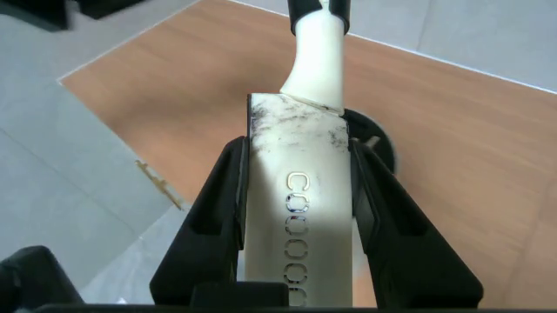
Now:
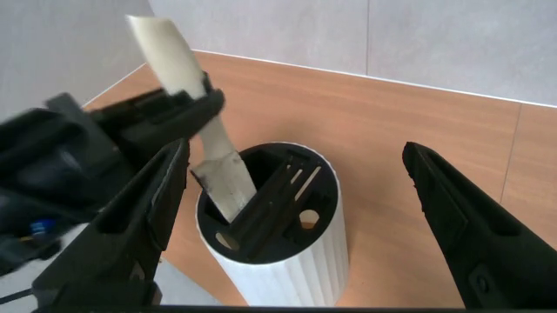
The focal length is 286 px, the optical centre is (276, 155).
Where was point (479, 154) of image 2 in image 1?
[528, 149]
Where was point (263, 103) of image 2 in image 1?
hidden
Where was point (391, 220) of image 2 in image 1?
[424, 202]
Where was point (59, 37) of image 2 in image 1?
out of view
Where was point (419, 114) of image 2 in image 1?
[467, 100]
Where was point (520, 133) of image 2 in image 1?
out of view
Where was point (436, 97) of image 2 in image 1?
[488, 85]
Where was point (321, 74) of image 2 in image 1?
[366, 44]
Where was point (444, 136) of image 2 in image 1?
[491, 126]
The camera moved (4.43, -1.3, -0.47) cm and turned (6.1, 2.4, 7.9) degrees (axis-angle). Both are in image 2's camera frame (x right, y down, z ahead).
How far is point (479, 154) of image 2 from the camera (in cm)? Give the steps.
In image 1: (528, 149)
Lens distortion: small
Corrected for the turn = (528, 149) rotated by (-6.1, -2.4, -7.9) degrees = (506, 147)
Parallax in x = 506 − 479 = 27 px
Pixels from centre = 506 − 276 = 230 px
Depth = (focal length × move right − pixels from centre × move ahead) ÷ parallax = (286 × 4.43 − 230 × (-0.47)) ÷ 27 = (1266.98 − (-108.1)) ÷ 27 = 1375.08 ÷ 27 = 50.9 cm
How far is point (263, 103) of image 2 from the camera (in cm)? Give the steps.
In image 1: hidden, so can't triangulate
Depth ≈ 75.2 cm
